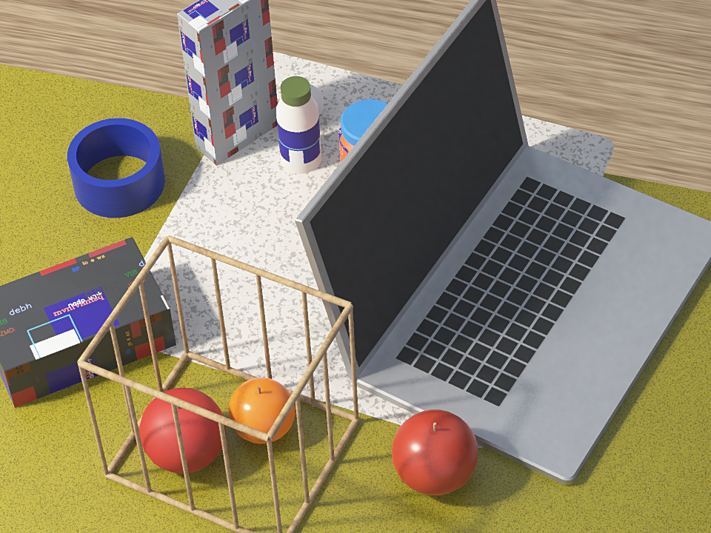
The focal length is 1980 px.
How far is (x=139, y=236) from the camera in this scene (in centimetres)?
199.8

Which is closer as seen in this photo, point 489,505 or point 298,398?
point 298,398

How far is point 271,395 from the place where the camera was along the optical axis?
5.915 ft

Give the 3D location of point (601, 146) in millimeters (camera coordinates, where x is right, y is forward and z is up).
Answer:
(255, 2054, 125)

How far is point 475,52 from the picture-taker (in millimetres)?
1904

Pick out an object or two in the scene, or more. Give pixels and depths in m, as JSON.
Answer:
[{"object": "box", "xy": [228, 73], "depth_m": 1.974}]

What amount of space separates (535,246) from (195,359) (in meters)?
0.354

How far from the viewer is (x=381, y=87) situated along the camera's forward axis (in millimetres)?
2117

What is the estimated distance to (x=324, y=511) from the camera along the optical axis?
1789 millimetres

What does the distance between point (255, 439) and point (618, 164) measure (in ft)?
4.192

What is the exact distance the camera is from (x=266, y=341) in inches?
71.44

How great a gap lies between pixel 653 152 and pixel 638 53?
20.8 cm

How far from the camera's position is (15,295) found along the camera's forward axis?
1879 millimetres

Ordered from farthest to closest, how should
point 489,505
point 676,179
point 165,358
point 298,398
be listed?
1. point 676,179
2. point 165,358
3. point 489,505
4. point 298,398

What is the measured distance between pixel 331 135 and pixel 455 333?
29.7 cm

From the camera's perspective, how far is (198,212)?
2015 mm

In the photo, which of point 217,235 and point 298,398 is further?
point 217,235

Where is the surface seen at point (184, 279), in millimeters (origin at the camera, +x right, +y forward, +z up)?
(-170, 1961, -13)
